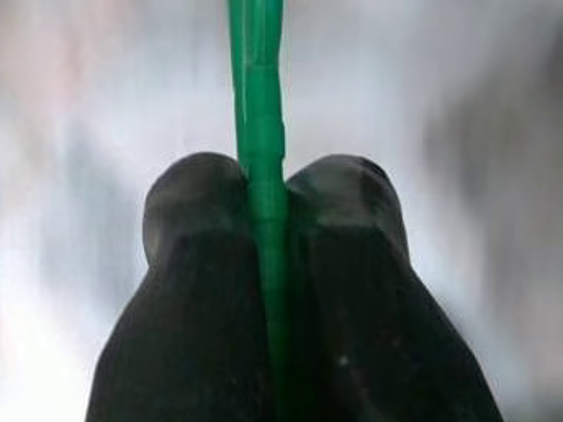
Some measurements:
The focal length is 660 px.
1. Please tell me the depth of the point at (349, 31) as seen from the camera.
~65.4 centimetres
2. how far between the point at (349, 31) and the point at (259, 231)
~60.8 centimetres
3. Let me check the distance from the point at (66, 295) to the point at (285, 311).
~63.2 centimetres
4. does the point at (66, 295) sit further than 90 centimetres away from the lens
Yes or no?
No
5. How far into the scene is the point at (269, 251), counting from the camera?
~7.7 centimetres
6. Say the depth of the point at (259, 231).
~7.8 centimetres
